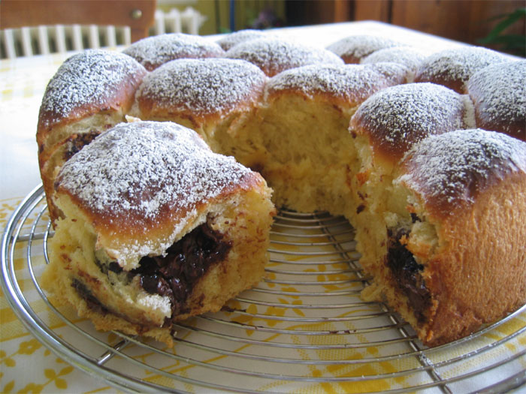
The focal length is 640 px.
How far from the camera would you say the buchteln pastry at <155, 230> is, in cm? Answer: approx. 19.9 cm
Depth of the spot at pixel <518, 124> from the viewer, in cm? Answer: approx. 22.3 cm
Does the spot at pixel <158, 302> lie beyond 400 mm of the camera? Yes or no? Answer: no
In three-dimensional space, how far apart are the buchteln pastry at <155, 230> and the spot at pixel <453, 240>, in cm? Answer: approx. 9.2 cm
